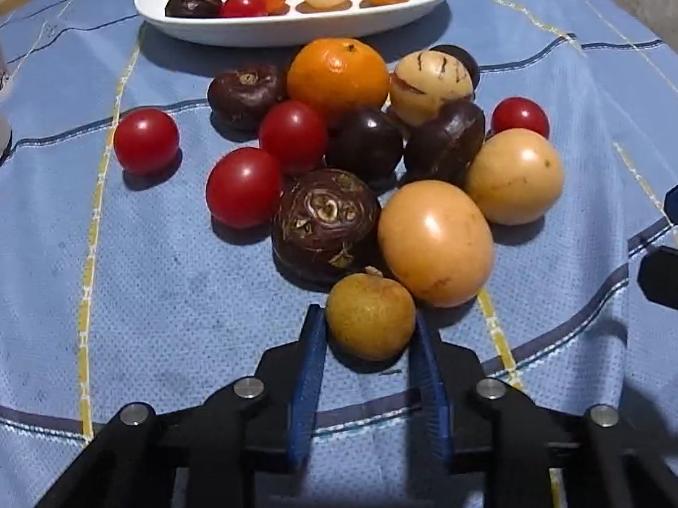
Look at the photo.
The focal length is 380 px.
Horizontal move in the image needed to bring the tan round fruit at 435,242 to the dark ridged fruit at 325,224: left.
Shifting the dark ridged fruit at 325,224 onto where the small brown fruit at 370,316 is means going, along the camera's axes, 1.5cm right, 2.7cm down and 1.8cm back.
